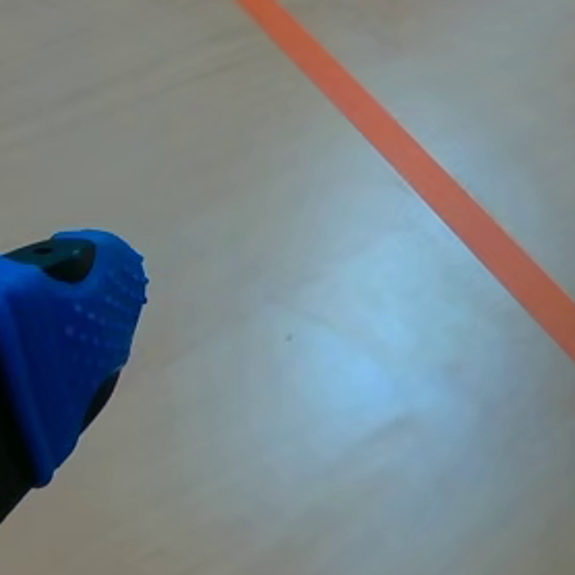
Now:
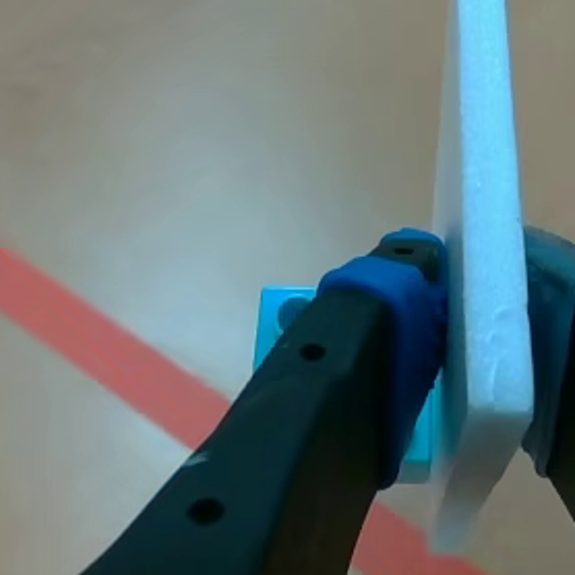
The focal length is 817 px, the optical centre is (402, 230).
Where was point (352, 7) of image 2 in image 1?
out of view
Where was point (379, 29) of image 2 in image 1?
out of view
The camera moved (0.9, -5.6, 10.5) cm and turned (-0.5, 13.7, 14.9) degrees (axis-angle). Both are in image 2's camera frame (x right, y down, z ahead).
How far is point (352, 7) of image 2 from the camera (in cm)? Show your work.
Match in image 1: out of view, so can't triangulate
Depth by eye ≈ 38.5 cm
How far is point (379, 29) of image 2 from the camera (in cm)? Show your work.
Match in image 1: out of view, so can't triangulate
Depth by eye ≈ 37.7 cm
